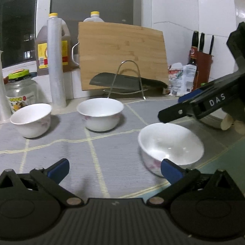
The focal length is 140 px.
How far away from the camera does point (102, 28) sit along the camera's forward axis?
41.2 cm

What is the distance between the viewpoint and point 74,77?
47.9 centimetres

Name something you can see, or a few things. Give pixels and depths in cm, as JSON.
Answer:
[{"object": "mat", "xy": [60, 135], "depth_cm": 29.7}]

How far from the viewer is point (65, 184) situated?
0.189m

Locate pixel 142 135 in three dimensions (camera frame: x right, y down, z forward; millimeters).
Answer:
(35, 23, 238)

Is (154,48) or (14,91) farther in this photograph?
(154,48)

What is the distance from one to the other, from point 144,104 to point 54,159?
35.1 cm

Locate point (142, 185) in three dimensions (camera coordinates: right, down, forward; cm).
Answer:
(3.2, 9.7, 20.0)

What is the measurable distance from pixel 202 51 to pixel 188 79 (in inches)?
9.77

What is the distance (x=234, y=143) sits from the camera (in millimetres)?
299

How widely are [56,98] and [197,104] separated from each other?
0.405 meters

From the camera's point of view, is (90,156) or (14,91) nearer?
(90,156)

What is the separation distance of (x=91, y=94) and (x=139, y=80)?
194 millimetres

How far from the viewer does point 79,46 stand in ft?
1.299

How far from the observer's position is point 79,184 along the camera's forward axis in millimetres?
193

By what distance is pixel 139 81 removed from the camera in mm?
482

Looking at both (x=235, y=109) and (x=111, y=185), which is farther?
(x=111, y=185)

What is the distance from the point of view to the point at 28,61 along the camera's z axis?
471 mm
